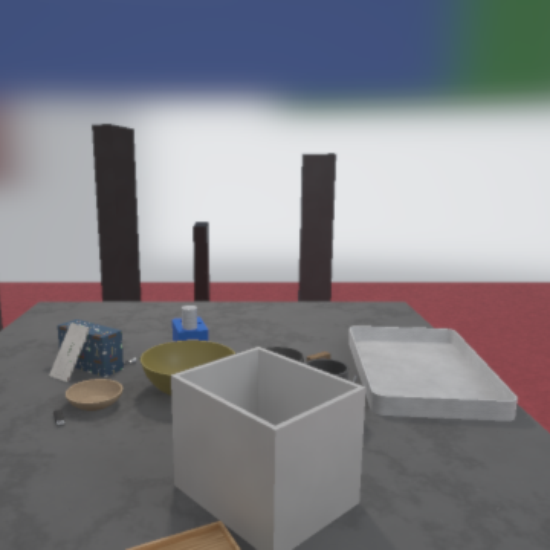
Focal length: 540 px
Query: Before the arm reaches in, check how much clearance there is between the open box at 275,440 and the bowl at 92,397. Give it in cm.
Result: Roughly 24.0 cm
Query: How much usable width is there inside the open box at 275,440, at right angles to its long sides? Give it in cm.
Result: Roughly 14.3 cm
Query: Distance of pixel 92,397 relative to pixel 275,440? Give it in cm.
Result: Roughly 51.5 cm
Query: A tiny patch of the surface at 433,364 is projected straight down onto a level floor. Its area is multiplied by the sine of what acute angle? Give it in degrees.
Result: Roughly 90 degrees
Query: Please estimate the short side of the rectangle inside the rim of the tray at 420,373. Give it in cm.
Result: Roughly 22.9 cm
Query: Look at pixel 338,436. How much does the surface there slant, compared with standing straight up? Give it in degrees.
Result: Roughly 0 degrees
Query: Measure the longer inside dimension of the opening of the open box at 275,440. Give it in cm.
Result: Roughly 17.2 cm
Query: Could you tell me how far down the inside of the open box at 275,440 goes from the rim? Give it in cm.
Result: Roughly 15.1 cm
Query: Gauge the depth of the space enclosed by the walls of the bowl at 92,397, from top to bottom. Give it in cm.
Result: Roughly 2.3 cm
